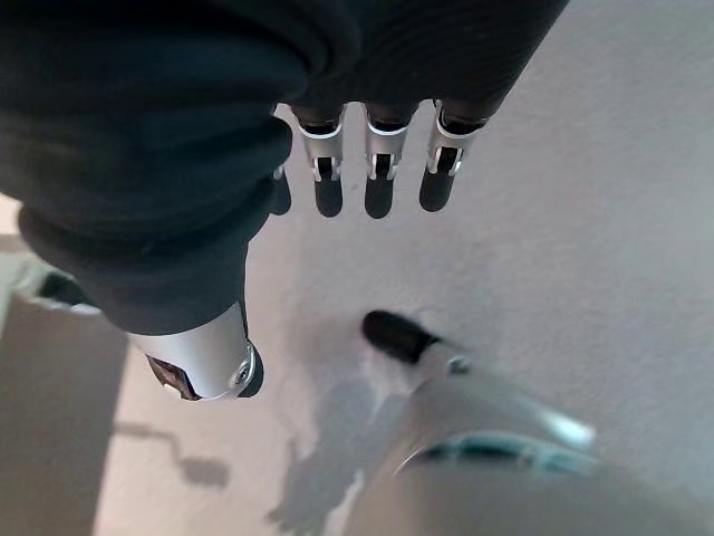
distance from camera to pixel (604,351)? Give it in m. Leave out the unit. 0.576
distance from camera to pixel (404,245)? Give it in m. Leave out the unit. 0.644
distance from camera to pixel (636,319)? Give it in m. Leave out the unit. 0.580
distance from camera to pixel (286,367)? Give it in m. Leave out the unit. 0.611
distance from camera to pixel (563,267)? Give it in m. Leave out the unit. 0.608
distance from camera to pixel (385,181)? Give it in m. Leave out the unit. 0.191
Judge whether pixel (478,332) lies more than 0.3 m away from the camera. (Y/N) Y
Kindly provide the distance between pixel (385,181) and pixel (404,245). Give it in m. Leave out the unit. 0.463
